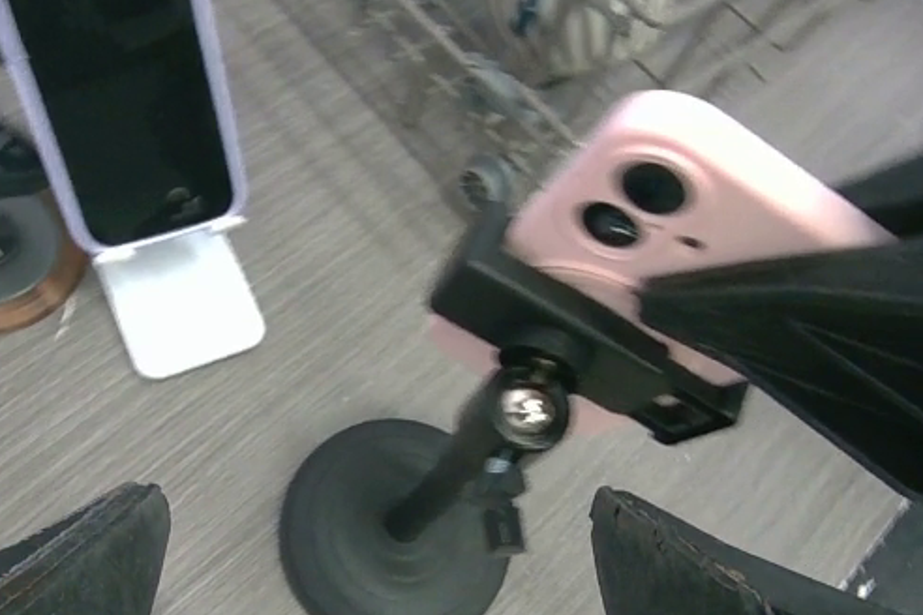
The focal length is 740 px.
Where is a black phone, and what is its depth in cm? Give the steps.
Location: (105, 38)
Edge pixels: (24, 104), (219, 65)
Apparent span = sqrt((219 - 24)^2 + (104 - 65)^2) = 199 px
True span ≈ 7.6 cm
Depth = focal length * true span / apparent span = 740 * 7.6 / 199 = 28.3 cm
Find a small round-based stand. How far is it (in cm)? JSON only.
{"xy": [398, 522], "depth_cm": 33.0}
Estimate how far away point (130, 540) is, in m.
0.128
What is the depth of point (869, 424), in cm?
16.3
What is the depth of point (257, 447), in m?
0.361
